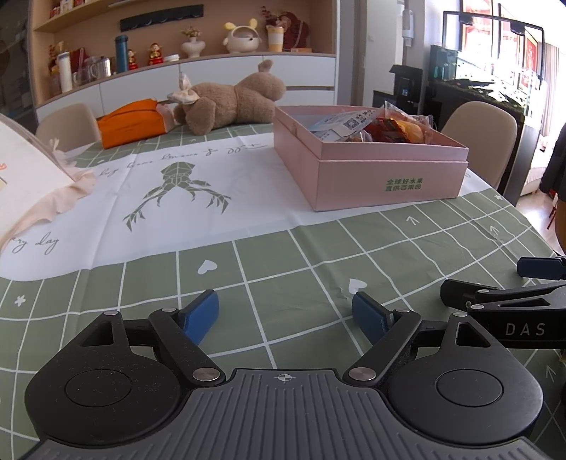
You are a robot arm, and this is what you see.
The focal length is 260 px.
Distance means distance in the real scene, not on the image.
Query: How far is it from point (362, 172) over to point (246, 181)?
Result: approx. 13.6 centimetres
Query: depth of point (470, 213)
Result: approx. 25.7 centimetres
Query: Say whether point (444, 119) is located less than 300 centimetres from the camera that shot this. Reply YES or NO.
Result: YES
